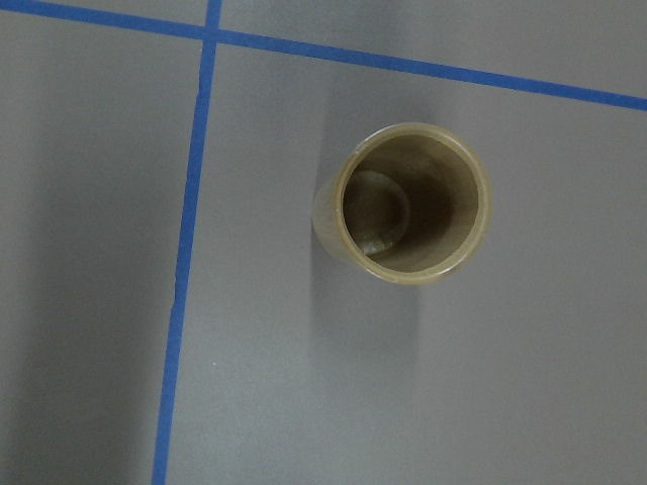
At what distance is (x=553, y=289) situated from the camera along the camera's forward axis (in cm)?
38.3

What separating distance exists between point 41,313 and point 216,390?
0.139m

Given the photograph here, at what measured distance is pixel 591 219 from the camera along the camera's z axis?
1.262ft

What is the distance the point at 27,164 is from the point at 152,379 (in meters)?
0.181

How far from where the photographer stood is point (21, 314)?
1.110ft

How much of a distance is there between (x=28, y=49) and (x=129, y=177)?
0.378 ft

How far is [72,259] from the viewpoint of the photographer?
1.120 ft

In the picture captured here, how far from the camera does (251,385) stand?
35.8 cm

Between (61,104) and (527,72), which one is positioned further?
(527,72)

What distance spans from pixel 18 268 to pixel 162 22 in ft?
0.681

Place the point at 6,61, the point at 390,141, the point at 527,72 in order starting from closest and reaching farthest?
the point at 390,141, the point at 6,61, the point at 527,72

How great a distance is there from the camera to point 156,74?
0.345 m

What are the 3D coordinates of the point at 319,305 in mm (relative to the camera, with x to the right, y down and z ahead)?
(-4, 50, 362)

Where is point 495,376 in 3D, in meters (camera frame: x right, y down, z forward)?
(0.139, 0.110, 0.379)

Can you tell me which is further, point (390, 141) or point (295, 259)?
point (295, 259)

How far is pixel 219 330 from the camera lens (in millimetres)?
354

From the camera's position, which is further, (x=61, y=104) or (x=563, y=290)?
(x=563, y=290)

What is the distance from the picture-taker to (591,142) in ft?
1.256

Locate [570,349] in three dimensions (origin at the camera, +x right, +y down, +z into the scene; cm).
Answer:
(20.3, 8.9, 38.5)

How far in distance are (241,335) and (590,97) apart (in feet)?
1.117

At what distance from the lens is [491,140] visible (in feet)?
1.227

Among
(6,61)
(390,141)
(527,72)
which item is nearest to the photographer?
(390,141)

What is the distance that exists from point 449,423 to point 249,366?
167 millimetres
